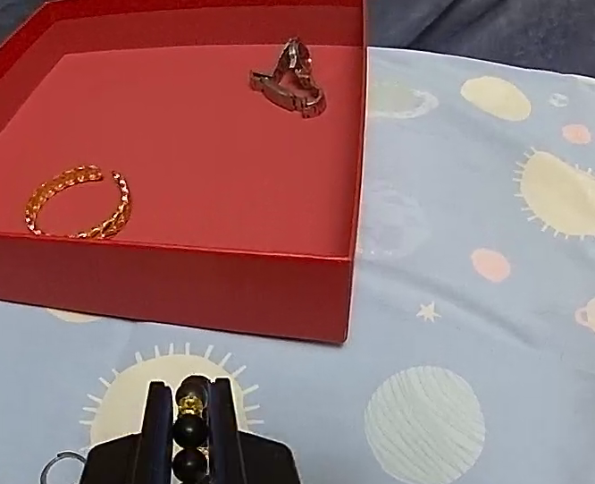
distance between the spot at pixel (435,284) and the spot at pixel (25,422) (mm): 181
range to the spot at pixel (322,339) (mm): 211
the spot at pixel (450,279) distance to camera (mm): 237
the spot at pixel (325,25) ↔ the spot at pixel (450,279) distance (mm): 207
